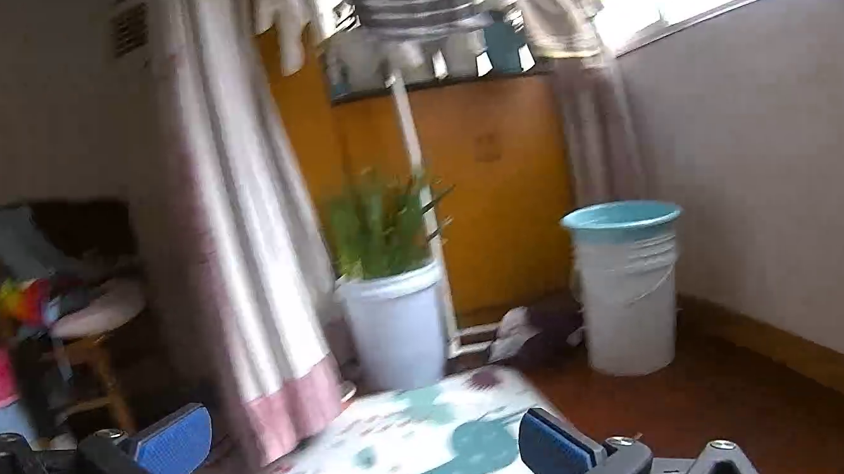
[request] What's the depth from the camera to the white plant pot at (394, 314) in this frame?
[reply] Approximately 138.3 cm.
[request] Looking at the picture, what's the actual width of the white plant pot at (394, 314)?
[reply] Approximately 29.2 cm.
